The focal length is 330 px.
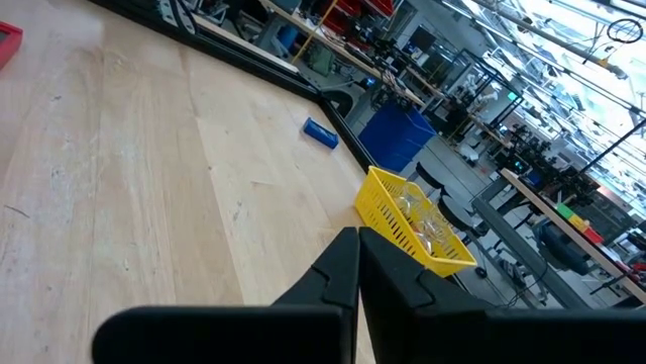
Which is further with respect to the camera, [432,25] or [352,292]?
[432,25]

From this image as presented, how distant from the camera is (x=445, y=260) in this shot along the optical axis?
1.172ft

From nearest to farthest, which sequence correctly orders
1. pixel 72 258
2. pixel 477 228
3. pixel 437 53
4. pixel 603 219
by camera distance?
1. pixel 72 258
2. pixel 603 219
3. pixel 477 228
4. pixel 437 53

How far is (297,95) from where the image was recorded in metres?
0.670

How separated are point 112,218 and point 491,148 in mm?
4824

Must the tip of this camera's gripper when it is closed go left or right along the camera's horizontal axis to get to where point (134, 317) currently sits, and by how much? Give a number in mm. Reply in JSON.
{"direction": "left", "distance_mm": 31}

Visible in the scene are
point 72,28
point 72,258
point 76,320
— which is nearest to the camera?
point 76,320

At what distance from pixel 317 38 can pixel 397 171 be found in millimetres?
1723

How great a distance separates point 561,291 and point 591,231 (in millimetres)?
442

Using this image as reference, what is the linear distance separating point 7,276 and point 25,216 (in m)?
0.040

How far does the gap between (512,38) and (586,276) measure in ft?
10.371

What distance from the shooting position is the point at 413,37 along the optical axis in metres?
4.637

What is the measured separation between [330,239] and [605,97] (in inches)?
188.02

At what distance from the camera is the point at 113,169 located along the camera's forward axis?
0.254 metres

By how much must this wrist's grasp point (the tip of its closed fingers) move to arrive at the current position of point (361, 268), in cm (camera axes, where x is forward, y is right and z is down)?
(-2.3, -0.1, 0.4)

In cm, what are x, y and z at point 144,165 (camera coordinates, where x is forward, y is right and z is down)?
(27.7, -15.3, -1.4)

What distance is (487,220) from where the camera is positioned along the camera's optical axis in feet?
7.889

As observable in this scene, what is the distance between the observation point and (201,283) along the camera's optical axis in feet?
0.745

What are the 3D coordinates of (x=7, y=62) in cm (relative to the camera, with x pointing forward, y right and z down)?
(26.9, -26.3, -9.9)

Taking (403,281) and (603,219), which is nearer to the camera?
(403,281)

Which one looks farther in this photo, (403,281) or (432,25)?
(432,25)

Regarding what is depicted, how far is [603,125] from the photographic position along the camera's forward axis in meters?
3.734

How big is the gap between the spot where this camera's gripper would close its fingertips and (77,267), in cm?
17.4

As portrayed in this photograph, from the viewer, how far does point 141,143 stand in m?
0.294

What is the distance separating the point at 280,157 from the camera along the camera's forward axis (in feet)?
1.418

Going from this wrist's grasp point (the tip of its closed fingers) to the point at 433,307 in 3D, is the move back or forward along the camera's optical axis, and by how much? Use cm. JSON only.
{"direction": "back", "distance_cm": 5.3}

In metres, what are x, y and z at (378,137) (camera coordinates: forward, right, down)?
(3.210, 0.524, -0.441)
